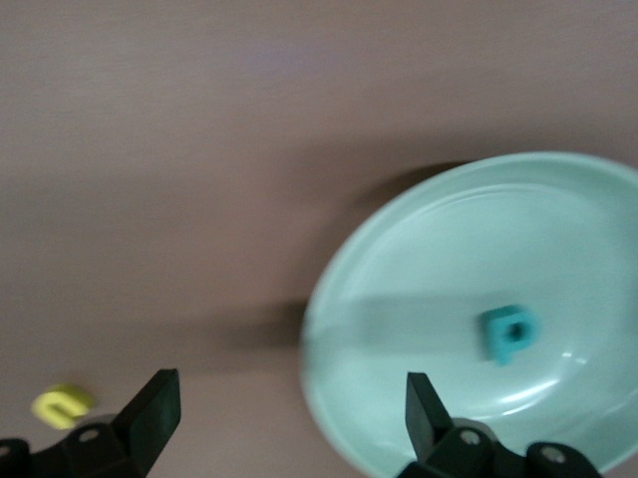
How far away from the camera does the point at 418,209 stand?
0.181 metres

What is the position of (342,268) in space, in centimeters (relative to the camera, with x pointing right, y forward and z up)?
(1.0, 17.8, -1.3)

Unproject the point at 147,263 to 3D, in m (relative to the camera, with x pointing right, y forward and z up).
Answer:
(-0.093, 0.204, -0.012)

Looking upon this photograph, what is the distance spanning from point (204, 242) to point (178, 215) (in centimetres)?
1.9

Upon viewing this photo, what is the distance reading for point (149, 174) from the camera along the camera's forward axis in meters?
0.189

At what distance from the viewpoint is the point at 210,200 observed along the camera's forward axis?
0.633 feet

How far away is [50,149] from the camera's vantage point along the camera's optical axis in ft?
0.611

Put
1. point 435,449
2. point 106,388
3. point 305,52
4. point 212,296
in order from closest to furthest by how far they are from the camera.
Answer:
point 435,449 < point 305,52 < point 212,296 < point 106,388

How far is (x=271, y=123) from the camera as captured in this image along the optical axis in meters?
0.181

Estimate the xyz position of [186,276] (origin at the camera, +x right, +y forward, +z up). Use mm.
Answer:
(-72, 206, -19)

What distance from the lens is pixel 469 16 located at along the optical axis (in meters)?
0.166

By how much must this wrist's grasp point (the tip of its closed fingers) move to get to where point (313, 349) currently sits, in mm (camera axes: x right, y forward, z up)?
(7, 26, 6)

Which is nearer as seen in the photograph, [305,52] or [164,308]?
[305,52]

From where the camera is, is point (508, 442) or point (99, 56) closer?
point (99, 56)

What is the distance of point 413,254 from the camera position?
0.632 ft

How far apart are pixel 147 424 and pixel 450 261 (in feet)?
0.489

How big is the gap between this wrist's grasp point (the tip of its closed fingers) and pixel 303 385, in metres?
0.068

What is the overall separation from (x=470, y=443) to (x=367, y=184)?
121mm

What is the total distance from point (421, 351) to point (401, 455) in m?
0.067

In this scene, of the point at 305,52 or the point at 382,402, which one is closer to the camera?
the point at 305,52

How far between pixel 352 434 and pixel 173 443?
0.382 feet

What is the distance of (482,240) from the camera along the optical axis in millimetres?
191

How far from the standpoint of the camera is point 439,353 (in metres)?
0.213

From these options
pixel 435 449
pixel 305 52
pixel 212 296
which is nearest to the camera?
pixel 435 449

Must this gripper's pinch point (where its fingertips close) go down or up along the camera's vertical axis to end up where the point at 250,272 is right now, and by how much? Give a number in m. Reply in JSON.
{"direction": "up", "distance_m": 0.043}

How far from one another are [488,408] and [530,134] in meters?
0.155

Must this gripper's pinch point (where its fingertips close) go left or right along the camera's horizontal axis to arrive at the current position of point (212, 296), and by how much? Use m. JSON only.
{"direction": "left", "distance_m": 0.048}
